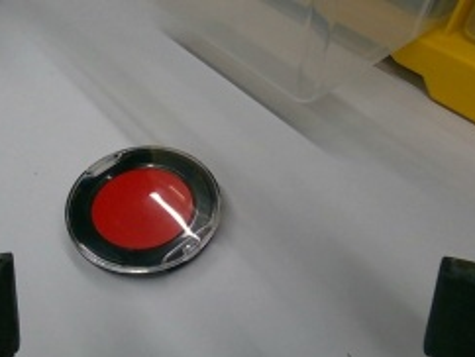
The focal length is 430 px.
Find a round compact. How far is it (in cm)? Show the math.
Position in the image: (142, 204)
Edge pixels: (67, 210), (218, 210)
Size in the image = 218 - 67 = 151 px
Real size ≈ 6.0 cm
Distance = focal length × real size / size in the image = 430 × 6.0 / 151 = 17.1 cm
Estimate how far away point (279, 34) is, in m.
0.242
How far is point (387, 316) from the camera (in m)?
0.147
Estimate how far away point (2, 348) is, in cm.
7.8
